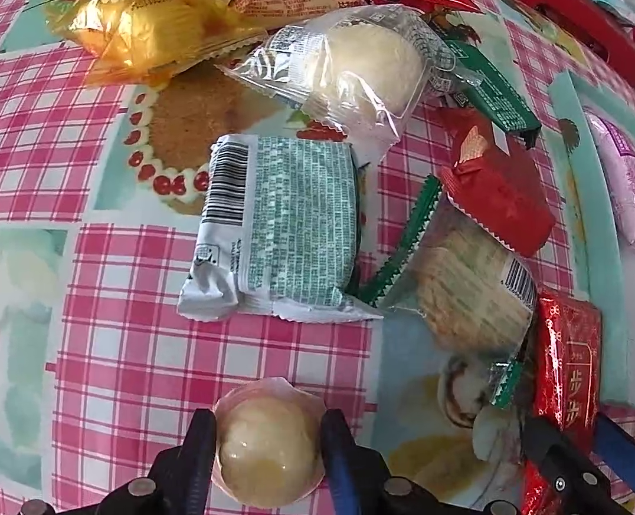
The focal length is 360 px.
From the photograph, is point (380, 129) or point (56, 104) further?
point (56, 104)

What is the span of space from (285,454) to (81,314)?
0.091 m

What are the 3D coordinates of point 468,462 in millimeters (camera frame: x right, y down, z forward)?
(68, 82, 126)

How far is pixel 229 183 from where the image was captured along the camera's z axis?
113mm

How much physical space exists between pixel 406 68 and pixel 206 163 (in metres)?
0.091

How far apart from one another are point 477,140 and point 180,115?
0.408 ft

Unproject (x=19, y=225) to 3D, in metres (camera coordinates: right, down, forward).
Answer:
(-0.127, -0.021, 0.119)

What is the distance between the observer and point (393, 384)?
129mm

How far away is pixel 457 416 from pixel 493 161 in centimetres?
10.0

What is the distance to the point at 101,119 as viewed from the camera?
141mm

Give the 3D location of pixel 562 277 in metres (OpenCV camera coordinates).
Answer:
(0.134, 0.004, 0.164)

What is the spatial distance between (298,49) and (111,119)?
0.090 m

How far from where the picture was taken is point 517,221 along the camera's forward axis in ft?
0.397

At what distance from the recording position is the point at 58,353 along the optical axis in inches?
4.26

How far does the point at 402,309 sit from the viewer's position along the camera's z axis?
0.423 ft

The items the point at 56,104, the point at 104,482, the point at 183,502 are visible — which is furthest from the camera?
the point at 56,104

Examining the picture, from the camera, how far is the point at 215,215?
0.108 metres

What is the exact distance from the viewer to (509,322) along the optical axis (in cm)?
12.7

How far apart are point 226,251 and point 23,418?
0.108 metres

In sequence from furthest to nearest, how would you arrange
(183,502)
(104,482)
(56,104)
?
1. (56,104)
2. (104,482)
3. (183,502)

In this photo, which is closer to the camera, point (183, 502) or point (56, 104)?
point (183, 502)

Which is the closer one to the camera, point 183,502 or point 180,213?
point 183,502

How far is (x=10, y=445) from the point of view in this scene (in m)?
0.092
